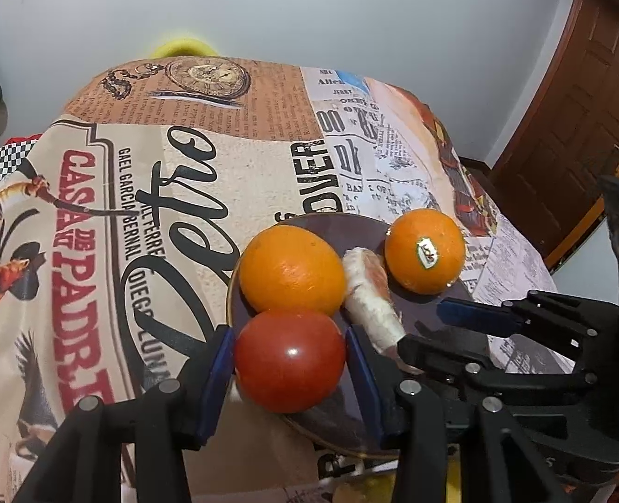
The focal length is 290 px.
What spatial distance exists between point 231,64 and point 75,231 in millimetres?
360

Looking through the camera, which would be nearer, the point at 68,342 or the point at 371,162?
the point at 68,342

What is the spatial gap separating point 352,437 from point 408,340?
0.058m

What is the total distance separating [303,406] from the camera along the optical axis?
0.102 meters

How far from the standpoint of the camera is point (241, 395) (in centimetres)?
14.0

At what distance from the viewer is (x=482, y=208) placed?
0.353 metres

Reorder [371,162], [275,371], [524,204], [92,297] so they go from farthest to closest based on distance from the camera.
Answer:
[524,204] → [371,162] → [92,297] → [275,371]

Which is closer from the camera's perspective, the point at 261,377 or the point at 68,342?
the point at 261,377

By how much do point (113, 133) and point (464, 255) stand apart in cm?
36.4

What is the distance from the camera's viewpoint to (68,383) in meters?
0.108

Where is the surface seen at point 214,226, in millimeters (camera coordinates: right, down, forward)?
(-77, -21, 224)

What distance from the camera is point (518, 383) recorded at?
8.4 centimetres

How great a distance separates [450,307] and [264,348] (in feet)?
0.417

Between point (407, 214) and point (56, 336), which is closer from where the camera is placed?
point (56, 336)

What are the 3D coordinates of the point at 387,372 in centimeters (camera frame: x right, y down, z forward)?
(2.6, 3.9, 8.5)

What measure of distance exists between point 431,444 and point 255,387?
0.229 ft

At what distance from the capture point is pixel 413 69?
3.810 ft

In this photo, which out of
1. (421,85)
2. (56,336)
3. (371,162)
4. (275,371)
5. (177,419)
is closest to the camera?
(177,419)

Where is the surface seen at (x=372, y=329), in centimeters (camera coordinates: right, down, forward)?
(3.9, 4.7, 16.7)

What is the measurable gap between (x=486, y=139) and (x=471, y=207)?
1.924 metres

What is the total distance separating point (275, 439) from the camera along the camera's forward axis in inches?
5.15

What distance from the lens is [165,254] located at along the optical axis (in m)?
0.187

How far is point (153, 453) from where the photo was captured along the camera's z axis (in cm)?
4.5
